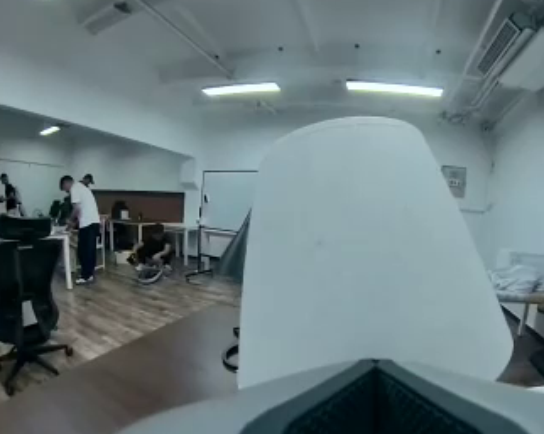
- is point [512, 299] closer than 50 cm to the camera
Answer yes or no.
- No.
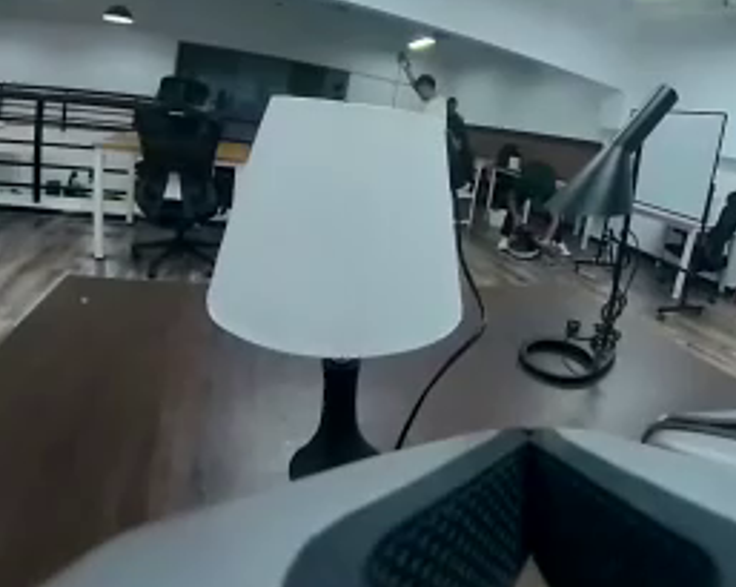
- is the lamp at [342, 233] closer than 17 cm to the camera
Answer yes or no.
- No.
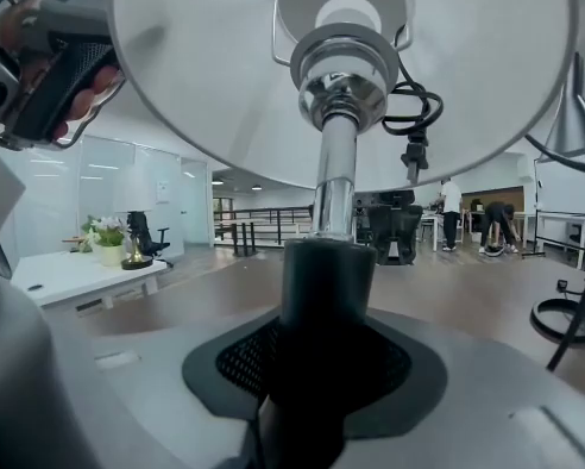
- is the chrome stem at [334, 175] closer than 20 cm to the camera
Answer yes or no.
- Yes.
